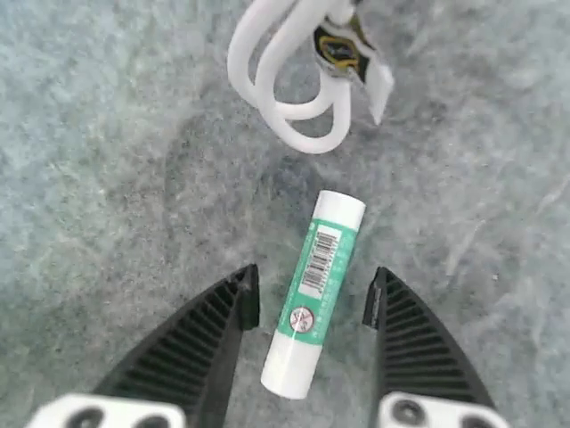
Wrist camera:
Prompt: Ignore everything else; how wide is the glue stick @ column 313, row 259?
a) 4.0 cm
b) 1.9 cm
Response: b)

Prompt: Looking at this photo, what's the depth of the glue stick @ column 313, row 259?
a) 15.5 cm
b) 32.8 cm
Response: a)

